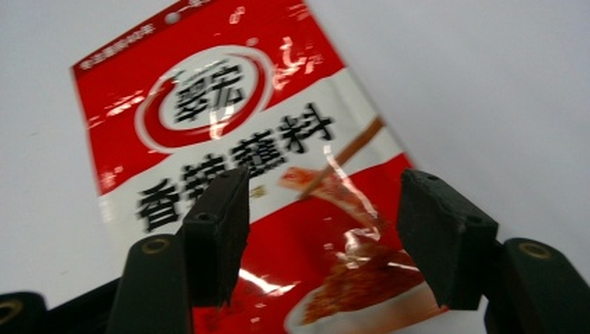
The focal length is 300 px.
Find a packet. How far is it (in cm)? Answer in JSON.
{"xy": [220, 91], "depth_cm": 17.7}
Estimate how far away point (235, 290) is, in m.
0.13
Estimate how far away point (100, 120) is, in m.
0.19
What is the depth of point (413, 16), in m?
0.18
